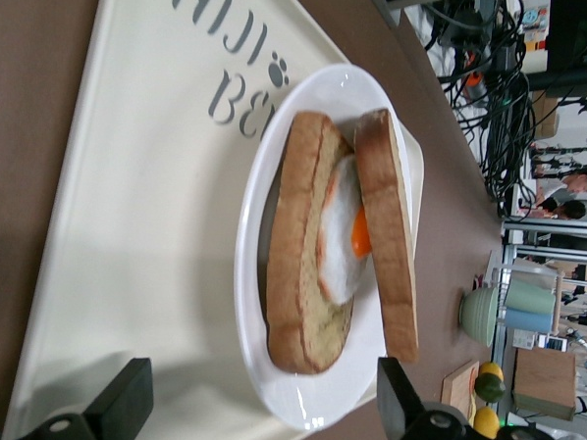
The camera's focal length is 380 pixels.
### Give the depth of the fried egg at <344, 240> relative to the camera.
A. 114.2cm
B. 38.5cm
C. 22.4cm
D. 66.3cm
C. 22.4cm

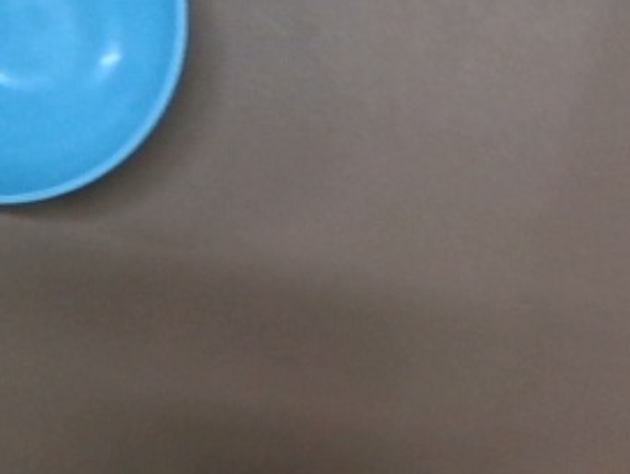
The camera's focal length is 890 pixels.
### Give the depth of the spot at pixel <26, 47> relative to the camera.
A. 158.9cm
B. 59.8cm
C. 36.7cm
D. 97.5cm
C. 36.7cm

